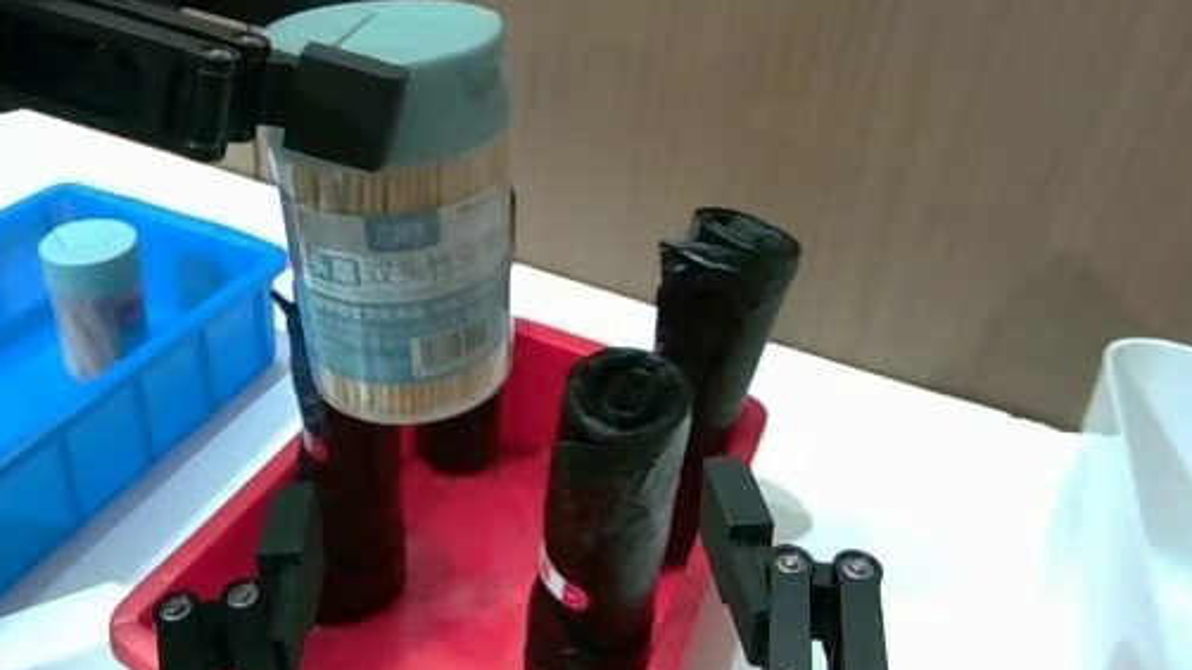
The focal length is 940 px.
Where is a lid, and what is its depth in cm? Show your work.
Position in the image: (91, 257)
Opposite edges: (42, 261), (136, 253)
Apparent span = √((136 - 42)² + (261 - 253)²) = 94 px
True span ≈ 4.6 cm
Distance = focal length × true span / apparent span = 940 × 4.6 / 94 = 46.0 cm
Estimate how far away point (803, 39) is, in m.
0.53
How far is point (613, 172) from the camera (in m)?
0.61
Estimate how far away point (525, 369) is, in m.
0.48
